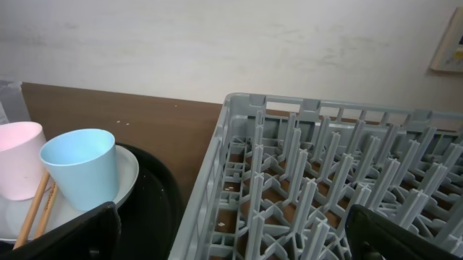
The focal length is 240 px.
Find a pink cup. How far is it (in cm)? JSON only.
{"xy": [19, 157], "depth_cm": 27.4}
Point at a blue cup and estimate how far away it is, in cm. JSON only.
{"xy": [77, 154], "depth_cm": 30.6}
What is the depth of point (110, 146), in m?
0.279
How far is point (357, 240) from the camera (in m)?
0.086
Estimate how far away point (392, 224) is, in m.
0.073
